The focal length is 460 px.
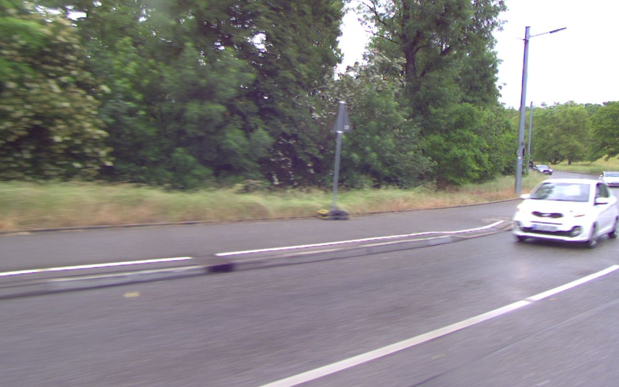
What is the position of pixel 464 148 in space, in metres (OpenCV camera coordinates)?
(8.73, -2.48, 26.27)

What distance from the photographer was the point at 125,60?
44.1 ft

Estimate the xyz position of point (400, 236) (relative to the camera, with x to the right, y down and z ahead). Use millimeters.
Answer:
(1904, 852, 9780)

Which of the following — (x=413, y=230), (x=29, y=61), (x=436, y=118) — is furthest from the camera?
(x=436, y=118)

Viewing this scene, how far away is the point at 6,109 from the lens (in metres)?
10.5

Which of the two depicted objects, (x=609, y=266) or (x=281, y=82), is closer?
(x=609, y=266)

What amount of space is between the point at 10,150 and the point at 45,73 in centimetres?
248

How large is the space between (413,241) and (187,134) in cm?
850

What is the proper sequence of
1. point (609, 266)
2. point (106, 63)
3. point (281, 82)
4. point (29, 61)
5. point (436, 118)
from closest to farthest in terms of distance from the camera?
point (609, 266), point (29, 61), point (106, 63), point (281, 82), point (436, 118)

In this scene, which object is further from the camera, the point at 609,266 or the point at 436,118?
the point at 436,118

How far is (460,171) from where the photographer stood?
1025 inches

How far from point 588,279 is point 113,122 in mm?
12530

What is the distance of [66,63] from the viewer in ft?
40.6

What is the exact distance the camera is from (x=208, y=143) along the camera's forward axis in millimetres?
14579

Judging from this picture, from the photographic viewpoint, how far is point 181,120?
1434 cm

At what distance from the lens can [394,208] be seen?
1466 cm

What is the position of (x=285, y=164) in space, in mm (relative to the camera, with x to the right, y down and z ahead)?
(-996, -1111, 18378)

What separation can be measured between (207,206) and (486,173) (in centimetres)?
3012

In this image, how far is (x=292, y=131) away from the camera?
60.0 feet

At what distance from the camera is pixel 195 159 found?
14371 millimetres

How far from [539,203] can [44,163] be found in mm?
12578

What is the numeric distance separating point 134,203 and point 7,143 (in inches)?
195

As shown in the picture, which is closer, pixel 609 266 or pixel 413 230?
pixel 609 266
